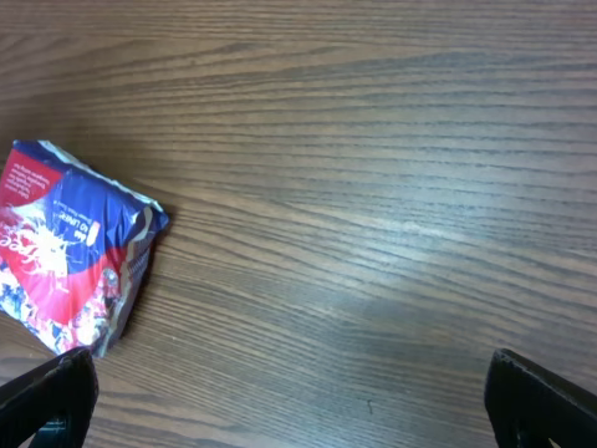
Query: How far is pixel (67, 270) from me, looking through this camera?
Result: It's roughly 10.6 in from the lens.
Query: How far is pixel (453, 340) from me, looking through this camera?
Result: It's roughly 10.1 in from the lens.
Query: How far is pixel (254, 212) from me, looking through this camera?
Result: It's roughly 11.8 in from the lens.
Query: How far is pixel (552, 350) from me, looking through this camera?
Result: It's roughly 9.5 in from the lens.
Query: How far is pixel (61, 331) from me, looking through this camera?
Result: It's roughly 10.7 in from the lens.
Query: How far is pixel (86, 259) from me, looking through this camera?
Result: It's roughly 10.4 in from the lens.
